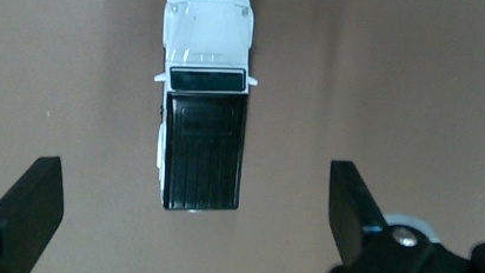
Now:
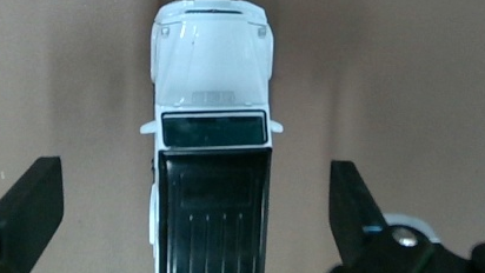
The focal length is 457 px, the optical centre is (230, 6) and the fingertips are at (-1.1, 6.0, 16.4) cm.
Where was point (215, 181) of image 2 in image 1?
[206, 115]
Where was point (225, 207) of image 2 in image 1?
[213, 135]
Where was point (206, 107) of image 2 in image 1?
[202, 64]
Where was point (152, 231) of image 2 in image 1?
[159, 156]
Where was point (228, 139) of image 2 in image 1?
[217, 87]
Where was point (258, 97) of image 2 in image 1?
[240, 59]
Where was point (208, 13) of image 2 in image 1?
out of view
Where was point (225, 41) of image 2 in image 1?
[217, 18]
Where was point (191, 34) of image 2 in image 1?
[193, 12]
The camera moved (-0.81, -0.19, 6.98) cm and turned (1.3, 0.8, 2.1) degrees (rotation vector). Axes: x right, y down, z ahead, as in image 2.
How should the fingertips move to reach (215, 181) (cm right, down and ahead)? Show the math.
In image 1: (206, 115)
Lens distortion: small
Corrected for the turn = (206, 115) rotated by (-1.3, -0.8, -2.1) degrees = (204, 127)
Disparity in y = 127 − 181 = -54 px
Pixels from centre = 127 − 6 = 121 px
Depth = (focal length × move down − pixels from centre × move ahead) / disparity = (457 × (-0.19) − 121 × 6.98) / (-54) = (-86.83 − 844.58) / (-54) = -931.41 / (-54) = 17.2 cm
Right of the camera = (x − centre x) × depth / focal length = (215 − 230) × 17.2 / 457 = -0.6 cm
Down from the camera = (y − centre y) × depth / focal length = (181 − 6) × 17.2 / 457 = 6.6 cm
From the fingertips = (right, down, depth) − fingertips = (-0.6, 6.6, 17.2) − (-1.1, 6.0, 16.4) = (0.5, 0.6, 0.8) cm
Is that point where the fingertips would close? maybe
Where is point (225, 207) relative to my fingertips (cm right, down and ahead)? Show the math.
In image 1: (213, 135)
Lens distortion: small
Corrected for the turn = (213, 135) rotated by (-1.3, -0.8, -2.1) degrees = (211, 147)
Disparity in y = 147 − 207 = -60 px
Pixels from centre = 147 − 6 = 141 px
Depth = (focal length × move down − pixels from centre × move ahead) / disparity = (457 × (-0.19) − 141 × 6.98) / (-60) = (-86.83 − 984.18) / (-60) = -1071.01 / (-60) = 17.9 cm
Right of the camera = (x − centre x) × depth / focal length = (225 − 230) × 17.9 / 457 = -0.2 cm
Down from the camera = (y − centre y) × depth / focal length = (207 − 6) × 17.9 / 457 = 7.9 cm
From the fingertips = (right, down, depth) − fingertips = (-0.2, 7.9, 17.9) − (-1.1, 6.0, 16.4) = (0.9, 1.9, 1.5) cm
Is that point where the fingertips would close? no
